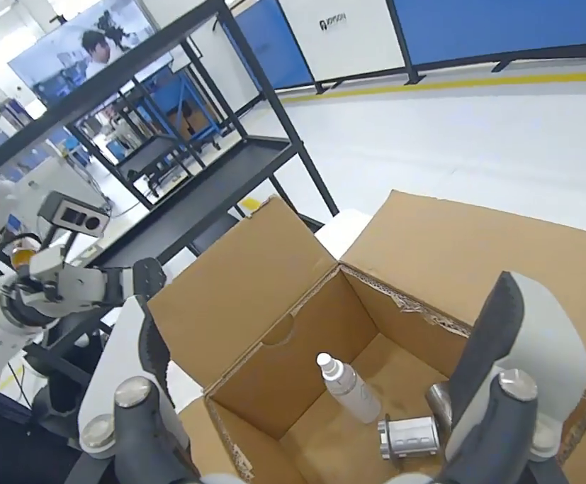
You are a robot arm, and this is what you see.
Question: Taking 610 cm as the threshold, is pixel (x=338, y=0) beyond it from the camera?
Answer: no

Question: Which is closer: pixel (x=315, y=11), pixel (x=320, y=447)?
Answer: pixel (x=320, y=447)

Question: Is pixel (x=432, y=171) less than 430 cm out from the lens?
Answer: yes

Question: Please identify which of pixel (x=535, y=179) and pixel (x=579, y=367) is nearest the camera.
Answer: pixel (x=579, y=367)

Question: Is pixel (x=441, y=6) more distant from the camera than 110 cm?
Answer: yes

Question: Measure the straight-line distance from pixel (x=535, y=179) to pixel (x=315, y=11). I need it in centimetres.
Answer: 265 cm

